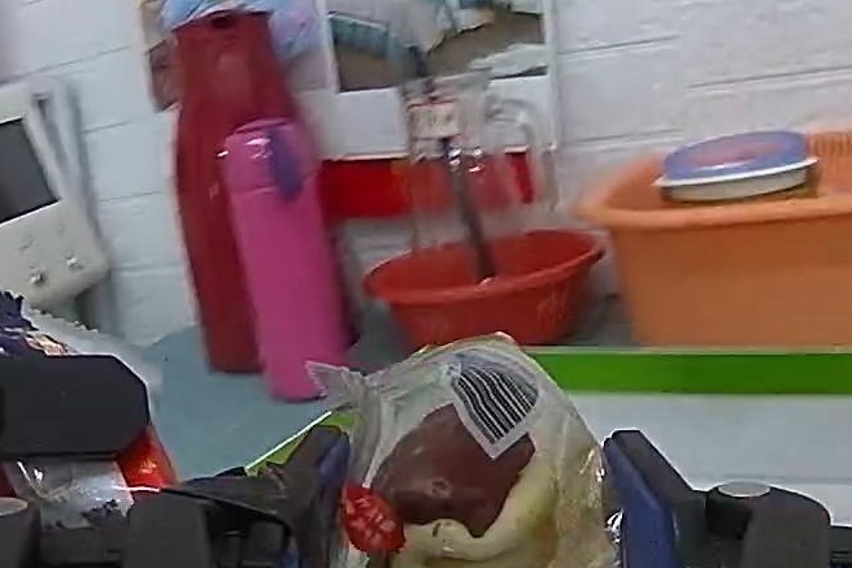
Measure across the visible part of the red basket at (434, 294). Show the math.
Real size ~ 15.3 cm
Opposite edges: (368, 290), (585, 285)
Apparent size = sqrt((585 - 368)**2 + (290 - 285)**2) = 217 px
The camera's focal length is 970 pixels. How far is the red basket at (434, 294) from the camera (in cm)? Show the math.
Depth = focal length * real size / apparent size = 970 * 15.3 / 217 = 68.4 cm
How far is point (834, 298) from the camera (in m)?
0.494
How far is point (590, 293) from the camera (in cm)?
76.5
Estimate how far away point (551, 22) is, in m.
0.738
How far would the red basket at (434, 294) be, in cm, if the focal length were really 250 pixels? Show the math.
Depth = focal length * real size / apparent size = 250 * 15.3 / 217 = 17.6 cm
